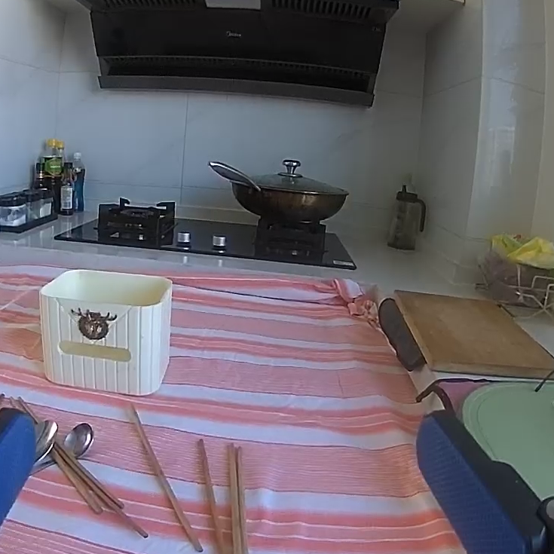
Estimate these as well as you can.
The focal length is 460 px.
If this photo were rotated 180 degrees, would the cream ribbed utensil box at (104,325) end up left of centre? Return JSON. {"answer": "no"}
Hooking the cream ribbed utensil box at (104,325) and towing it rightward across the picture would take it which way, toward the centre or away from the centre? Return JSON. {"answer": "toward the centre"}
